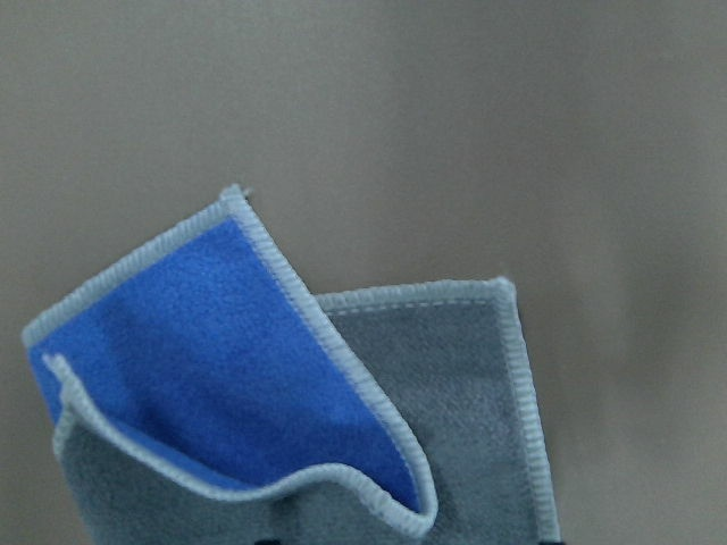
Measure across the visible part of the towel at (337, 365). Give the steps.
True size ≈ 15.1 cm
Edge pixels: (32, 365), (528, 365)
Size in the image = 528 - 32 = 496 px
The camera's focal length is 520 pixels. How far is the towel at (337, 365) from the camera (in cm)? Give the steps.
Distance from the camera = focal length * true size / size in the image = 520 * 15.1 / 496 = 15.8 cm
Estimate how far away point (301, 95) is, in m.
0.159
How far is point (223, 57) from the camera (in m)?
0.160
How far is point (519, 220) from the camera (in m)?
0.156
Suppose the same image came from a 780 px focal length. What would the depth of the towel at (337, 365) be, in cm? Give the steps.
Distance from the camera = focal length * true size / size in the image = 780 * 15.1 / 496 = 23.7 cm
